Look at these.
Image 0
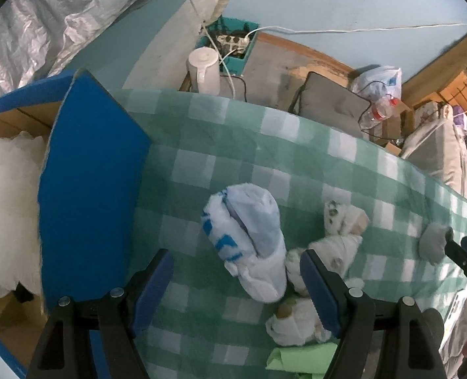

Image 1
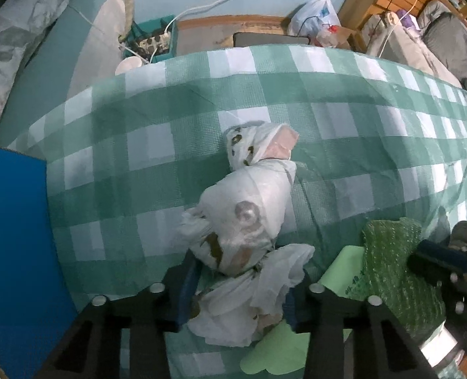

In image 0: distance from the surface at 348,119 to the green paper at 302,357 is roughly 796 millimetres
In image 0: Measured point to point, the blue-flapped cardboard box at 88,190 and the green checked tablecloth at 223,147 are 116 millimetres apart.
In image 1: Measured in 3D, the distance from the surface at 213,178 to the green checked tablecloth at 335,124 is 100 millimetres.
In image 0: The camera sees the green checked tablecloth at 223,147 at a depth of 175 millimetres.
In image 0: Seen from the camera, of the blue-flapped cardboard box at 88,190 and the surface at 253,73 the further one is the surface at 253,73.
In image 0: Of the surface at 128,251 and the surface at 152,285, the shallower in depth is the surface at 152,285.
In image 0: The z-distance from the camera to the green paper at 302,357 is 142 millimetres.
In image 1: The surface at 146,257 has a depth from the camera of 124 millimetres.
